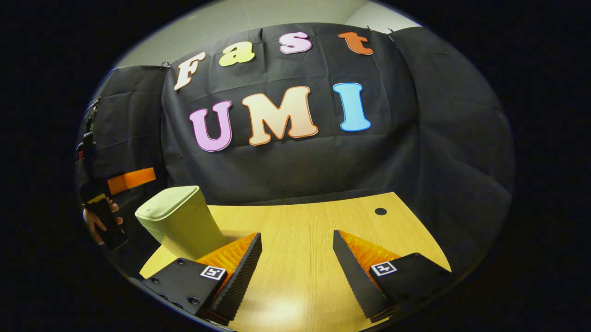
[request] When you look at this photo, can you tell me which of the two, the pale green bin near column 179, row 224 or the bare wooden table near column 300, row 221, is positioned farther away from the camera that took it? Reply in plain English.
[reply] It would be the bare wooden table.
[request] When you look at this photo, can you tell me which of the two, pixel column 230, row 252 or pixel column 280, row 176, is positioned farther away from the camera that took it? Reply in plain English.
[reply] It would be pixel column 280, row 176.
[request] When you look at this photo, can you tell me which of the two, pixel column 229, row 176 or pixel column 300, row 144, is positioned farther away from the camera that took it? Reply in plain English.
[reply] It would be pixel column 229, row 176.
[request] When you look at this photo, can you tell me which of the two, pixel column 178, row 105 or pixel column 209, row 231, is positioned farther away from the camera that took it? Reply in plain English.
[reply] It would be pixel column 178, row 105.
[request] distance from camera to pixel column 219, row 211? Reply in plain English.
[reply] 81.5 cm, roughly.
